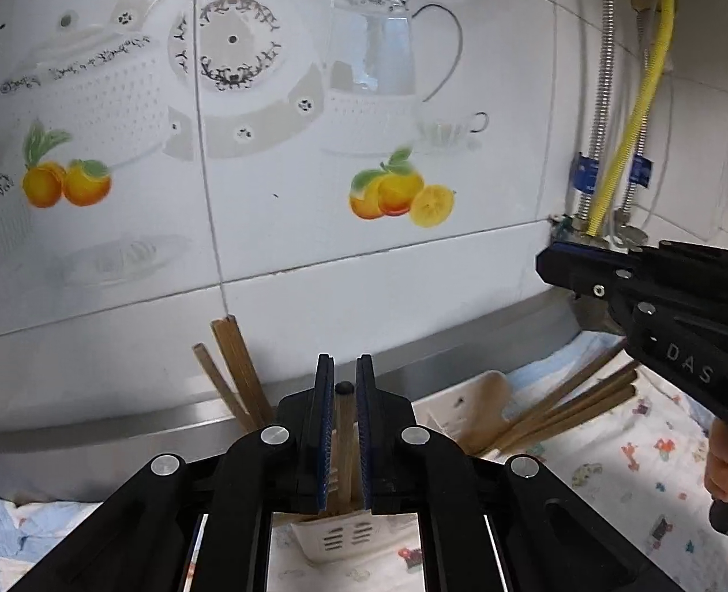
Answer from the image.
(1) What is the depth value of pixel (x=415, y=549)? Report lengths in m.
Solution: 0.272 metres.
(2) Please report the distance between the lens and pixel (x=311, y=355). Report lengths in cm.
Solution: The depth is 31.3 centimetres.
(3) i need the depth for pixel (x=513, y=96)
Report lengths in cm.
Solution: Roughly 26.7 centimetres.
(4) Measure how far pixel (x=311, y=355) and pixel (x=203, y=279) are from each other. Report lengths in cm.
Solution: Looks like 12.3 centimetres.
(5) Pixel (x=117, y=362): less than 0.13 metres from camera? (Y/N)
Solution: N
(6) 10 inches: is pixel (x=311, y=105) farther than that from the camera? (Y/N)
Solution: N
